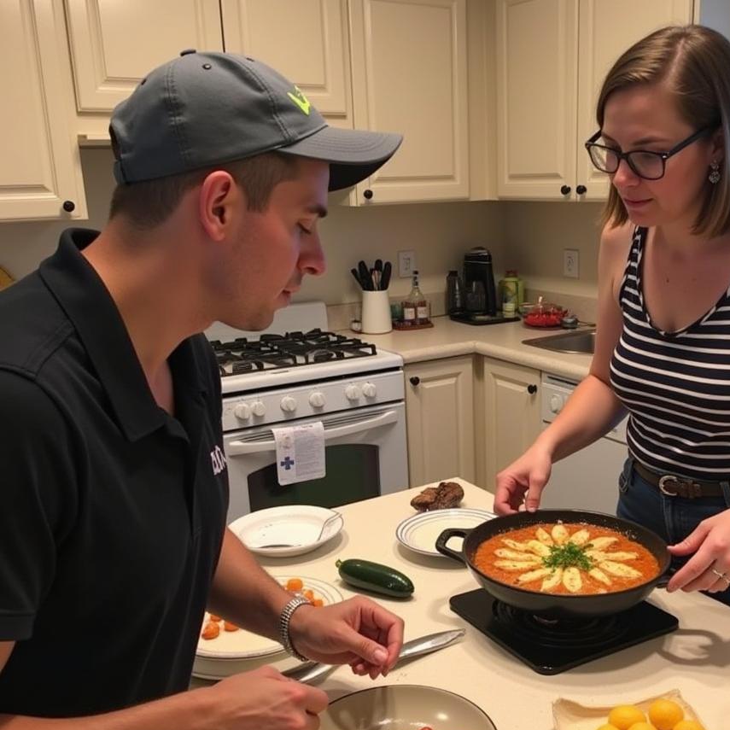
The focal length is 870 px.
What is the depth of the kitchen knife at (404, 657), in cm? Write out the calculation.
Edges: (286, 676), (464, 635)
Real size across the view ≈ 26.4 cm
Apparent size = √((464 - 286)² + (676 - 635)²) = 183 px
Distance = focal length · real size / apparent size = 870 · 26.4 / 183 = 125.5 cm
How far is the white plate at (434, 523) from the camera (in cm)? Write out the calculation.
Edges: (395, 533), (495, 517)
Real size across the view ≈ 19.6 cm
Apparent size = √((495 - 395)² + (533 - 517)²) = 101 px
Distance = focal length · real size / apparent size = 870 · 19.6 / 101 = 168.8 cm
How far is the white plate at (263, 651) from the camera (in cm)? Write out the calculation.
Edges: (205, 616), (343, 597)
Real size across the view ≈ 20.1 cm
Apparent size = √((343 - 205)² + (616 - 597)²) = 139 px
Distance = focal length · real size / apparent size = 870 · 20.1 / 139 = 125.8 cm
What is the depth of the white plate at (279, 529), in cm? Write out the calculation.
Edges: (232, 531), (342, 522)
Real size across the view ≈ 21.8 cm
Apparent size = √((342 - 232)² + (531 - 522)²) = 110 px
Distance = focal length · real size / apparent size = 870 · 21.8 / 110 = 172.4 cm
